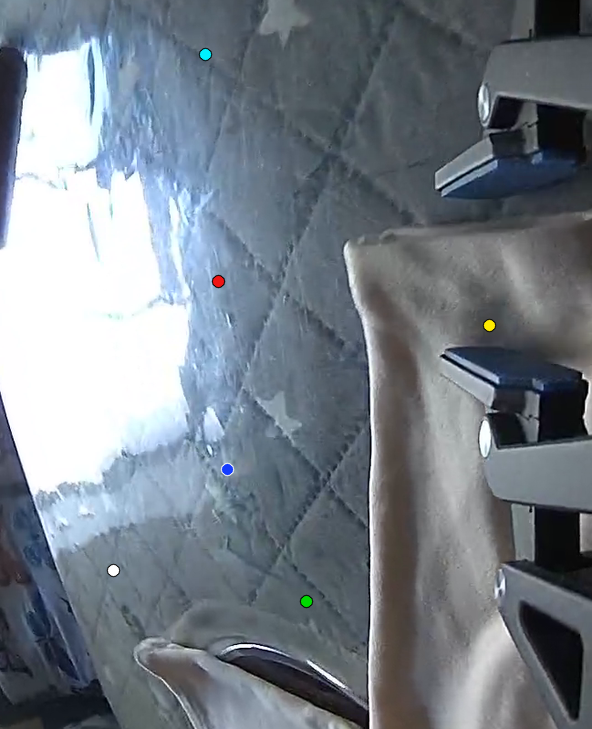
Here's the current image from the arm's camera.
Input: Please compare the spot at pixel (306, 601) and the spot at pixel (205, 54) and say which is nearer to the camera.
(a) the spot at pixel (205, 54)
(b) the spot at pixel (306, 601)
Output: (a)
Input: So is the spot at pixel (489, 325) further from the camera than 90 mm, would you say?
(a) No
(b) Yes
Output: (b)
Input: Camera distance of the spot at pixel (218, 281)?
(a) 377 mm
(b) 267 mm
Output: (b)
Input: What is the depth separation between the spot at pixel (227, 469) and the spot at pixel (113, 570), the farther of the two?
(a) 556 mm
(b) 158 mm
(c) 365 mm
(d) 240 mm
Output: (b)
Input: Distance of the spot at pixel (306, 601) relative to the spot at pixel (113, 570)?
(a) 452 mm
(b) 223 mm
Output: (b)
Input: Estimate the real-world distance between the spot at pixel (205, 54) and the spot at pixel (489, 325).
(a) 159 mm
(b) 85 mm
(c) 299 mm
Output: (a)
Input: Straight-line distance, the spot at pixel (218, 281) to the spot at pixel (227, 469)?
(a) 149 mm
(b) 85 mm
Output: (b)
